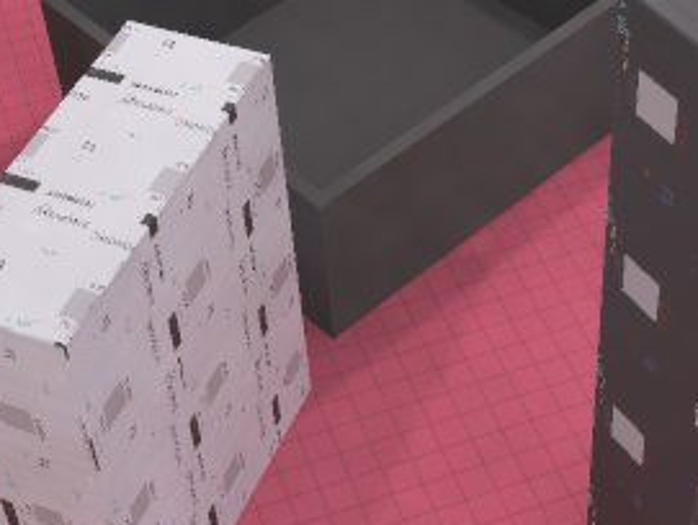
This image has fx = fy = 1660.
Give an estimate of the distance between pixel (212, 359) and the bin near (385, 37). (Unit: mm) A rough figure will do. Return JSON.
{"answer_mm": 336}

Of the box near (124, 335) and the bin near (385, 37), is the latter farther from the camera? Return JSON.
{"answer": true}

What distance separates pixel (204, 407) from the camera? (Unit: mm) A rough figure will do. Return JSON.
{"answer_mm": 657}

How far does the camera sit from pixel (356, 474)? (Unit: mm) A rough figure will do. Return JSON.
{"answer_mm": 740}

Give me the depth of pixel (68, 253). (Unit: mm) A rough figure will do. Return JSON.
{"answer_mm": 559}

